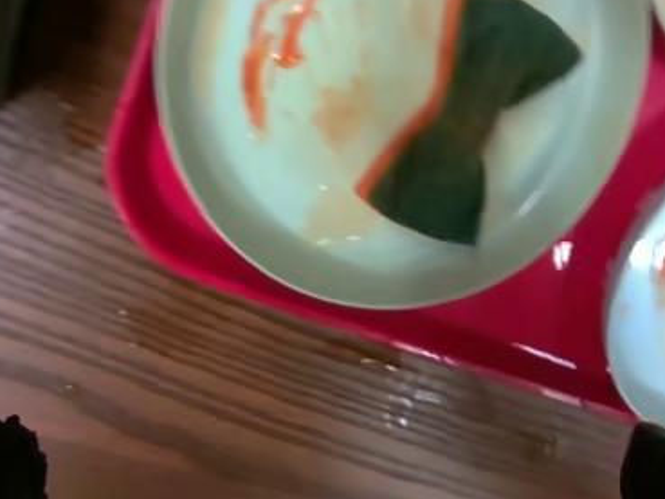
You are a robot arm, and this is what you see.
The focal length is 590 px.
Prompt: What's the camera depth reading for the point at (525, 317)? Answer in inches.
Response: 11.4 inches

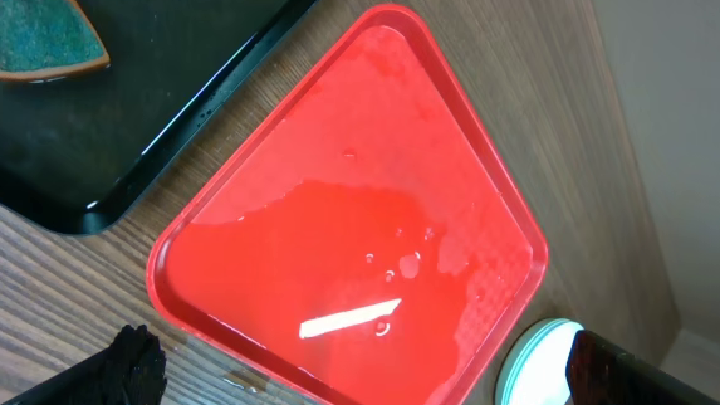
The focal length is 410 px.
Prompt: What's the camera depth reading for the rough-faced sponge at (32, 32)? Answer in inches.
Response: 7.8 inches

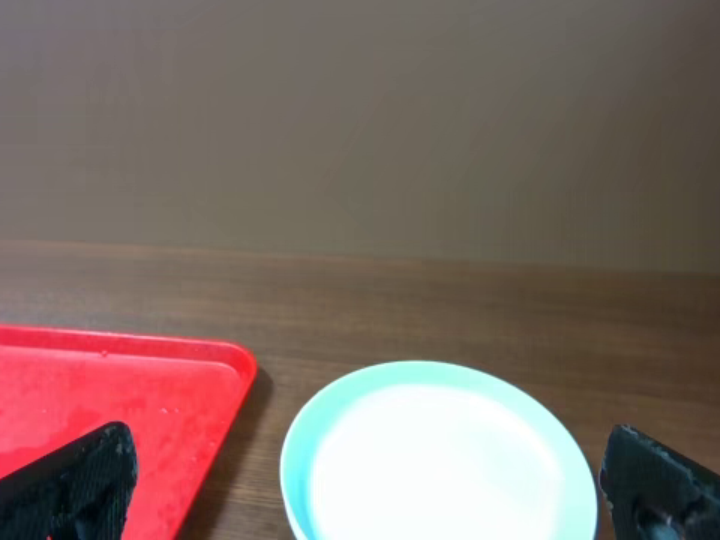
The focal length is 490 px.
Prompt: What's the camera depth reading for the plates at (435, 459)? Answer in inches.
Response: 12.4 inches

